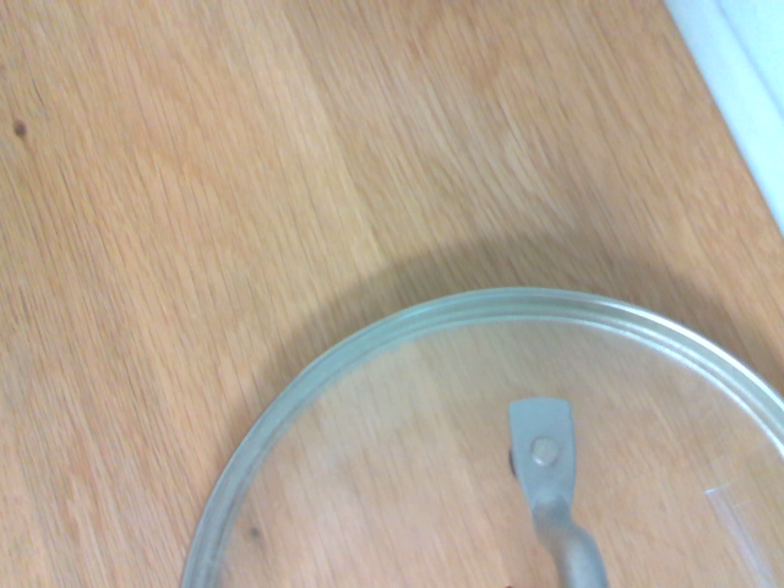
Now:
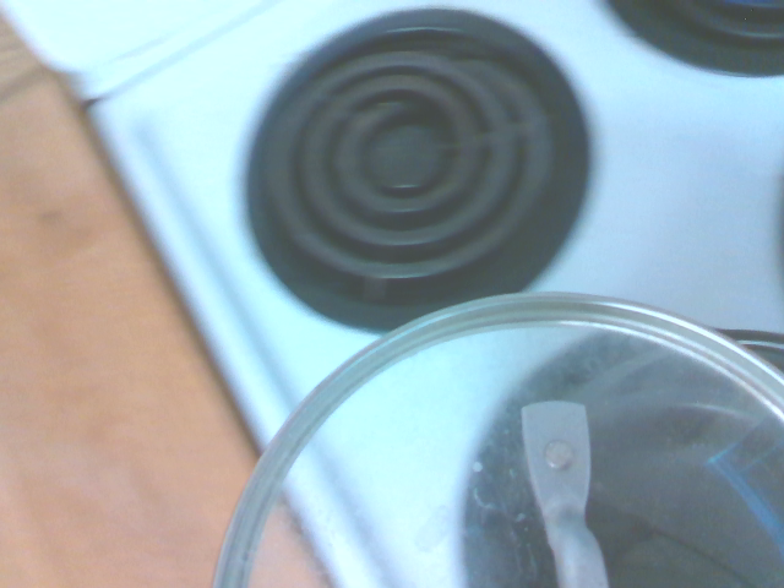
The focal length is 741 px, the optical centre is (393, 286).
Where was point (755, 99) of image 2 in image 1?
out of view
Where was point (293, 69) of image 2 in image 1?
out of view
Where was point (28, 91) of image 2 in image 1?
out of view
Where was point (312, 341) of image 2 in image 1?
out of view
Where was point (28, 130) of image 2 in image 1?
out of view
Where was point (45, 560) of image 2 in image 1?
[365, 268]
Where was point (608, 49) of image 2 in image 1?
out of view
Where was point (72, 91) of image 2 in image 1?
out of view
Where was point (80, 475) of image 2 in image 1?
[434, 146]
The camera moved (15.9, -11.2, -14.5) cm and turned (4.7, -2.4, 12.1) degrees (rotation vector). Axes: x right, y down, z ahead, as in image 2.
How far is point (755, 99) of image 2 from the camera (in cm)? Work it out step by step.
Same point in image 1: out of view, so can't triangulate
Depth by eye: about 37.4 cm
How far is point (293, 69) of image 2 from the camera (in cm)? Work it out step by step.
Same point in image 1: out of view, so can't triangulate
Depth by eye: about 40.0 cm
